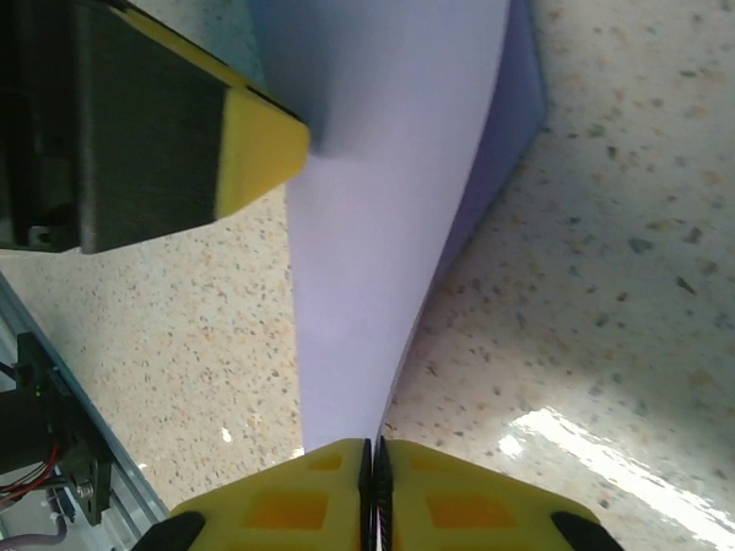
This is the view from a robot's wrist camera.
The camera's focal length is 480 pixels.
Q: What's the depth of pixel 544,371 in this frame?
A: 11.9 centimeters
Q: Guess how far the sheet at 384,168 is from the lens.
A: 14.6 centimeters
Q: How far away from the viewer does pixel 48,408 sit?
A: 37.7 centimeters
Q: Guess how far pixel 120,204 is from the lens.
A: 12.2 centimeters
